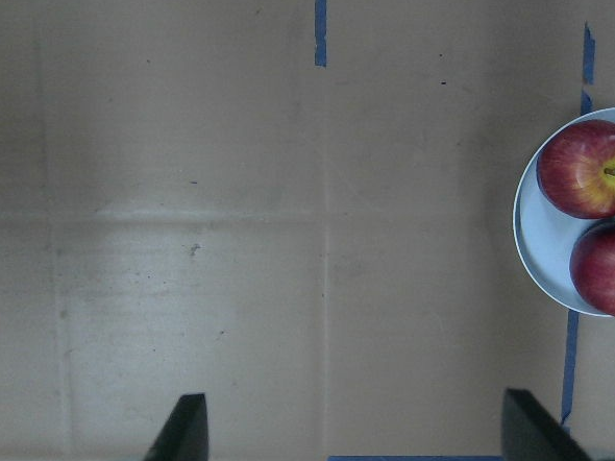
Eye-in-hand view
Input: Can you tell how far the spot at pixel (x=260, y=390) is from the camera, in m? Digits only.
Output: 0.463
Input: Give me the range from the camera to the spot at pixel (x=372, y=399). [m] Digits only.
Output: 0.461
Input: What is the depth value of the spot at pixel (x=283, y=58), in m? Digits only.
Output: 0.424
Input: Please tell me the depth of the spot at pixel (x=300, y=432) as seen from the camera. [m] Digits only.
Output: 0.467
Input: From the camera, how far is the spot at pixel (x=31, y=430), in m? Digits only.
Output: 0.473
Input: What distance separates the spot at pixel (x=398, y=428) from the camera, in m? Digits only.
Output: 0.464
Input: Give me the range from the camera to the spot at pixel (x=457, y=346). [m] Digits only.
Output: 0.452
